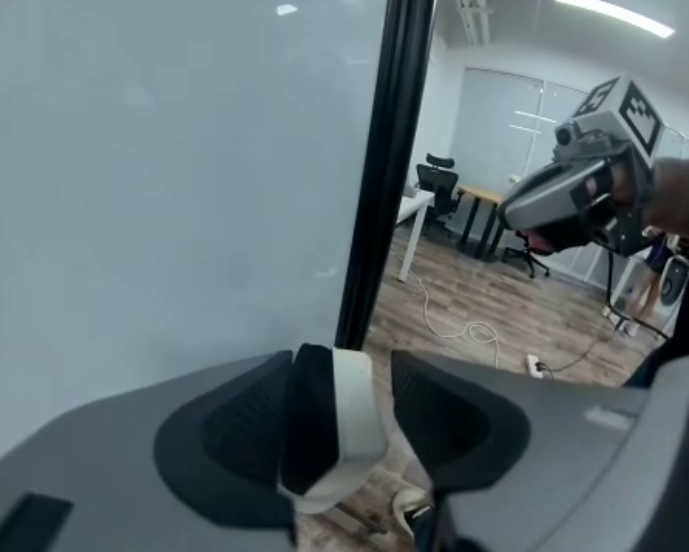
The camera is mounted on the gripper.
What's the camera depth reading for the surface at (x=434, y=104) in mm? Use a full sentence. From the viewpoint of this photo, the surface at (x=434, y=104) is 2230 mm away.
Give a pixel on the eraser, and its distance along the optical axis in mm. (x=332, y=439), 88 mm
